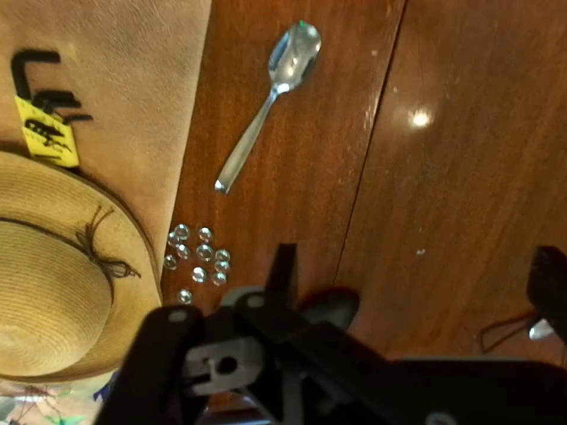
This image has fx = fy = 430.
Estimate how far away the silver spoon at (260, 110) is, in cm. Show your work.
Physical span ≈ 20.0 cm
Edge pixels: (215, 189), (311, 24)
Apparent span = √((311 − 215)² + (189 − 24)²) = 191 px
Distance = focal length × physical span / apparent span = 430 × 20.0 / 191 = 45.0 cm
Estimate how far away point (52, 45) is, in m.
0.416
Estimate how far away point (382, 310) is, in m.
0.559
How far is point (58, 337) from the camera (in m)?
0.448
